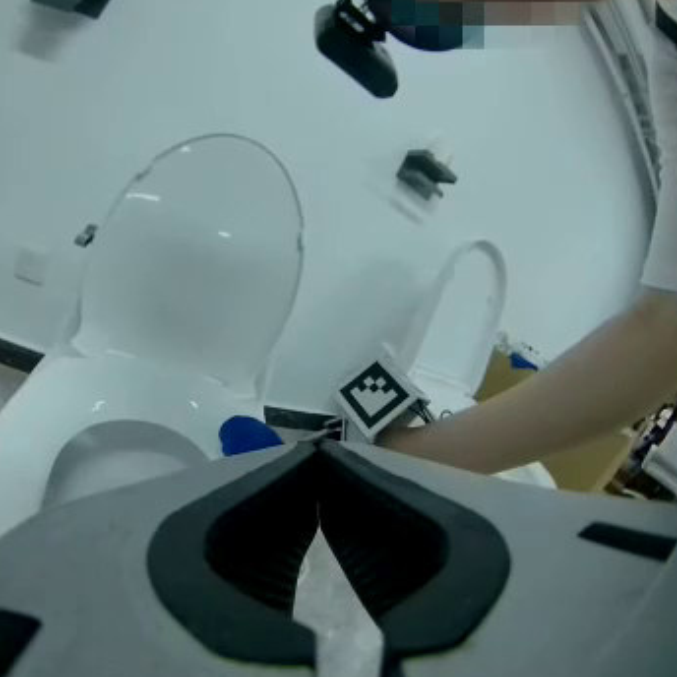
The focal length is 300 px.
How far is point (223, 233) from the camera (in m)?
0.482
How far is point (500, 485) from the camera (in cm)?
7.0
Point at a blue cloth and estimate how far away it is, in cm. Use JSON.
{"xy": [243, 433], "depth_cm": 35.7}
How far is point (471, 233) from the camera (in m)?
1.093
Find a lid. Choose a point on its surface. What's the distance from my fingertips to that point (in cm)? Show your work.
Where the fingertips would meet: pixel (325, 433), depth ≈ 11.0 cm
Lid: pixel (193, 258), depth ≈ 47.1 cm
Ahead = object depth − fingertip depth = 47.1 − 11.0 = 36.1 cm
Right of the fingertips ≈ -19.1 cm
Down from the fingertips ≈ -11.7 cm
Straight-line distance = √(ahead² + right² + down²) = √(36.1² + (-19.1)² + (-11.7)²) = 42.5 cm
